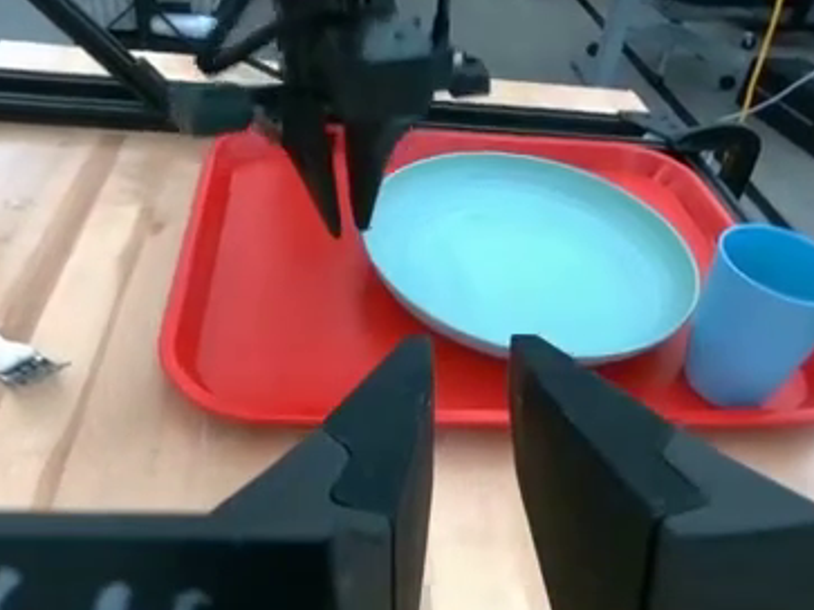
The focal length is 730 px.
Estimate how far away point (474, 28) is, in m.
3.359
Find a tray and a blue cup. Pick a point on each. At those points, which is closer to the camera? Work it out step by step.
Tray: pixel (288, 321), depth ≈ 48.0 cm
Blue cup: pixel (741, 328), depth ≈ 41.9 cm
Depths: 41.9 < 48.0
Answer: blue cup
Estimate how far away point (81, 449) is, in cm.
38.3
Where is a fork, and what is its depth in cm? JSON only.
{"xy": [19, 362], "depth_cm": 42.1}
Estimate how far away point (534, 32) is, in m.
3.397
